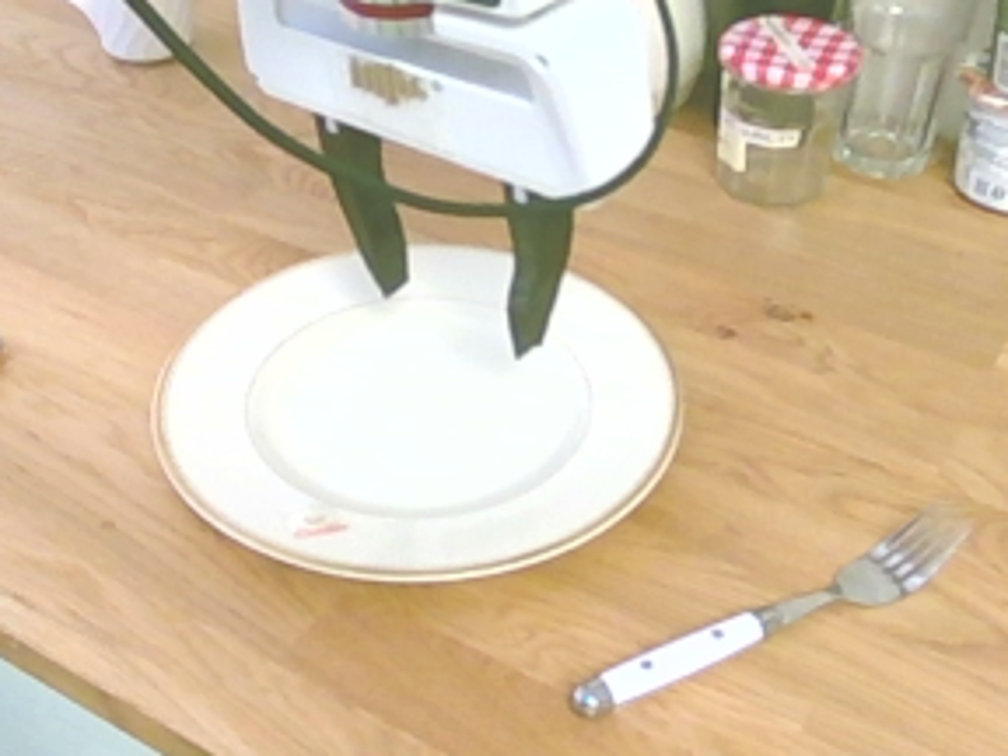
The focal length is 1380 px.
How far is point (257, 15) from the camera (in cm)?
58.8
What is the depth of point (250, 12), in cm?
59.1
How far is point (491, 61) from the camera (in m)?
0.508
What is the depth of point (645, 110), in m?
0.498
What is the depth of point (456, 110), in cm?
53.2
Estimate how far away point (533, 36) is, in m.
0.471
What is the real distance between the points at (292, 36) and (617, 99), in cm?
16.4
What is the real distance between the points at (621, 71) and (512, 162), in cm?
6.1
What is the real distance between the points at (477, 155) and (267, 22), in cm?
12.0
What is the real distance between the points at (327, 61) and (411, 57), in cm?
5.2
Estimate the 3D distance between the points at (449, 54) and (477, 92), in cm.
1.9
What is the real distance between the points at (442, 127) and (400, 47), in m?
0.035
